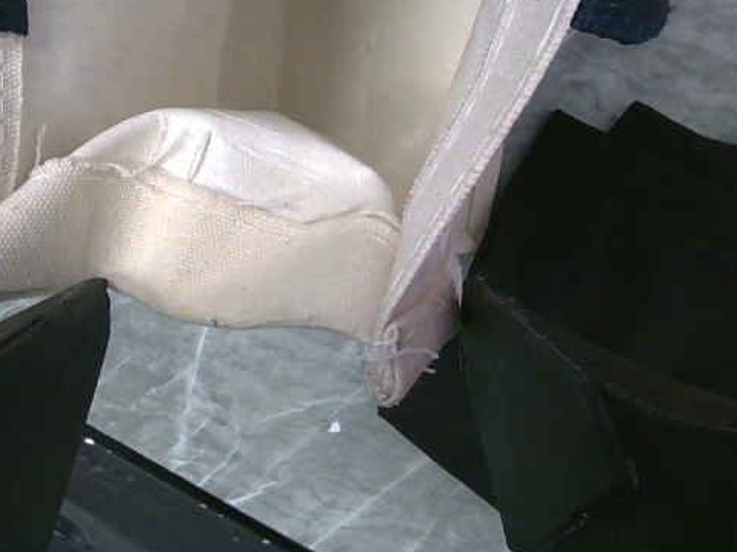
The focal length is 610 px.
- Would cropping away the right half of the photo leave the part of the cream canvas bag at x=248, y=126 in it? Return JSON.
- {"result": "yes"}
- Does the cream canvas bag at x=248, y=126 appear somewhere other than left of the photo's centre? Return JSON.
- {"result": "no"}
